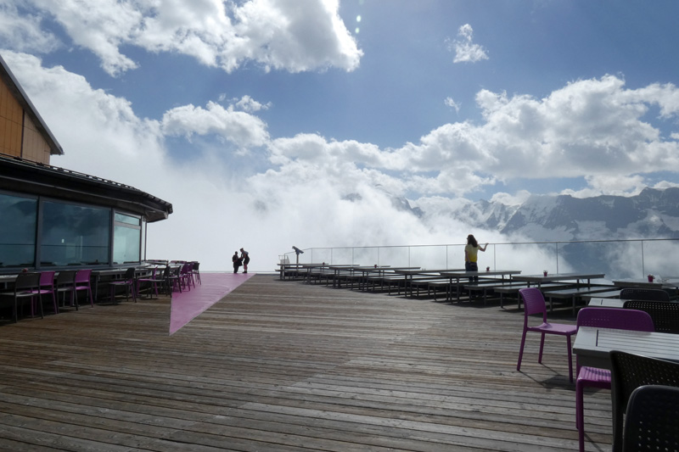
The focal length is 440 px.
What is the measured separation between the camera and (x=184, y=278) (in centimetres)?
1373

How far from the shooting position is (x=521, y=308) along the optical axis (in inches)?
356

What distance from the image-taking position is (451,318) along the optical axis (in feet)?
24.8

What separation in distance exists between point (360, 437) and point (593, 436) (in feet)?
4.56

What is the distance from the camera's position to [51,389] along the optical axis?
11.6 ft

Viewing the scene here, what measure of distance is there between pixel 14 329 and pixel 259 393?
5.15 meters

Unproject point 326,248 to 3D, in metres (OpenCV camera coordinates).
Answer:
(-0.64, 1.11, 21.23)

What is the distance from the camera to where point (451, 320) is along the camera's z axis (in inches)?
290

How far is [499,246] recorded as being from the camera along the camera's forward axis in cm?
1291

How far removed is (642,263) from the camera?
409 inches

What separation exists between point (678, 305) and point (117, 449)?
3.91 m

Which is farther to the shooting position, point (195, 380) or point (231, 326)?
point (231, 326)

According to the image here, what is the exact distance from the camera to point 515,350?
4.95 m

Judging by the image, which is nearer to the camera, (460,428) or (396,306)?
(460,428)

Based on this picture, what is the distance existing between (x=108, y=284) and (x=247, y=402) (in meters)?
9.13

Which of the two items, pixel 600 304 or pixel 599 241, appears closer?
pixel 600 304

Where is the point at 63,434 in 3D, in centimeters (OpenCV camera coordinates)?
(-169, 127, 267)

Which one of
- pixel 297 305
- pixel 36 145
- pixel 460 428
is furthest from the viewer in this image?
pixel 36 145

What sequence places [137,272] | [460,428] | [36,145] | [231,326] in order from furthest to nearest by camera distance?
1. [36,145]
2. [137,272]
3. [231,326]
4. [460,428]

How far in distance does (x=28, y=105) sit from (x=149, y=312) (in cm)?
1246

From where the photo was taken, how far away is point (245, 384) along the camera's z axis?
3.68m

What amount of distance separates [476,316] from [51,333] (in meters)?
6.64

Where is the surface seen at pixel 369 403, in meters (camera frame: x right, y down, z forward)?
(0.22, 1.31, 3.23)
